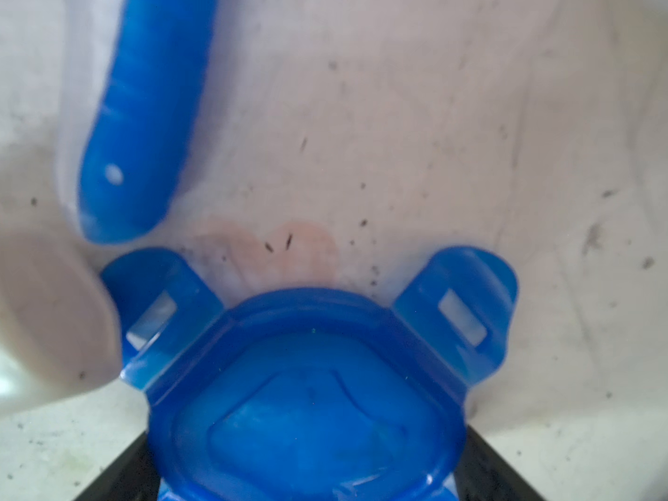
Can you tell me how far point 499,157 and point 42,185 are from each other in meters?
0.104

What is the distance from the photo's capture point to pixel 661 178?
0.084m

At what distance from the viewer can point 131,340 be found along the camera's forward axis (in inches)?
2.87

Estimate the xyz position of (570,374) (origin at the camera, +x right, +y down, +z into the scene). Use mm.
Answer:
(71, 35, 102)

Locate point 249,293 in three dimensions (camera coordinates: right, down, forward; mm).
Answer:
(-22, 11, 81)

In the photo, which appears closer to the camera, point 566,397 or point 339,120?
point 339,120

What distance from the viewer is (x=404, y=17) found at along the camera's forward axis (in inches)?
2.56

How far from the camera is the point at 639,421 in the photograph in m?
0.113

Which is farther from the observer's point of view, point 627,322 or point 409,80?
point 627,322

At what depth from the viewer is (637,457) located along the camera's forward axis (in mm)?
119

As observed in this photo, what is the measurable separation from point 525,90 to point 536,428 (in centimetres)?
9.7

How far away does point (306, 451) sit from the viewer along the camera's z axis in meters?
0.080

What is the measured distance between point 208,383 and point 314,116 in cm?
6.3

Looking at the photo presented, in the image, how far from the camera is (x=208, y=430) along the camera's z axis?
0.076 m

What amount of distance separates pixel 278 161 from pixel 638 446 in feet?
0.489

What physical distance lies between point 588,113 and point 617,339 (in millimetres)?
63

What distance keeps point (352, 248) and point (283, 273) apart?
18 millimetres

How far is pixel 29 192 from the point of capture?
0.216 feet

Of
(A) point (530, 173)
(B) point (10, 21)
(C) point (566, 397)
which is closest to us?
(B) point (10, 21)

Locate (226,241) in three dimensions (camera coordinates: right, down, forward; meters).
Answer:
(-0.026, -0.002, 0.075)

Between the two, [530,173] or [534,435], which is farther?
[534,435]

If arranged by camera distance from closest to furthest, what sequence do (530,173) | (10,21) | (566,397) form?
(10,21) → (530,173) → (566,397)

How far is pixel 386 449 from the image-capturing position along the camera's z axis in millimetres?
83
